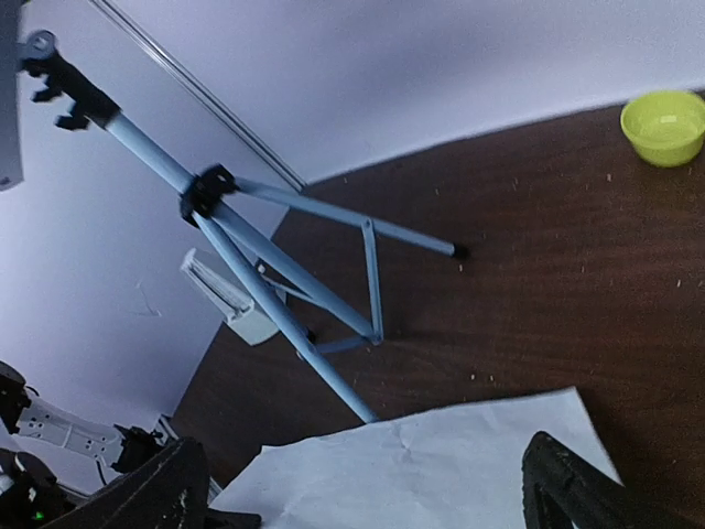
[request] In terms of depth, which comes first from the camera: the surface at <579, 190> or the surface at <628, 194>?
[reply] The surface at <628, 194>.
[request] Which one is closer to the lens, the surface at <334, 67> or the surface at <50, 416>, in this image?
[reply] The surface at <50, 416>.
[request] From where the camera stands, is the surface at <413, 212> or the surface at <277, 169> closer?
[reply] The surface at <413, 212>.
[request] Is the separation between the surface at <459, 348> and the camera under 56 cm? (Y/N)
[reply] Y.
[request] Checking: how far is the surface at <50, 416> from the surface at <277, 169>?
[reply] 82.9 cm.
